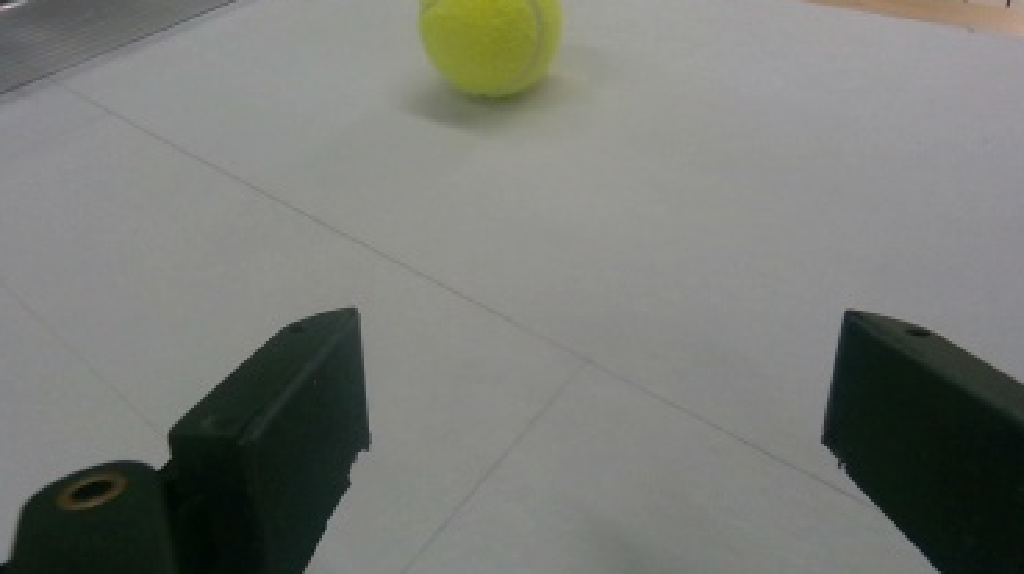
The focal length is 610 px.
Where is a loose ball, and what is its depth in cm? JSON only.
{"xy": [492, 31], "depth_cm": 25.9}
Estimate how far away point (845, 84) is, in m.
0.292
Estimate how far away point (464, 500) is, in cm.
15.5
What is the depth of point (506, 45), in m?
0.263
